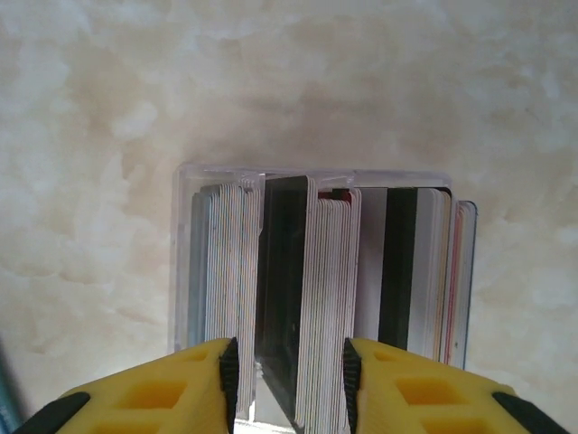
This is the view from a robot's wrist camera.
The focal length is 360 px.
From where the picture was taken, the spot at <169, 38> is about 18.3 cm away.
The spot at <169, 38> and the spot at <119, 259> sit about 11.9 cm from each other.
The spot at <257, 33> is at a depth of 18.2 cm.
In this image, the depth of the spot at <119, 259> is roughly 19.0 cm.
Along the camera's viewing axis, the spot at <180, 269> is 19.0 cm out.
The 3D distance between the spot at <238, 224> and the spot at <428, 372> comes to 7.8 cm.
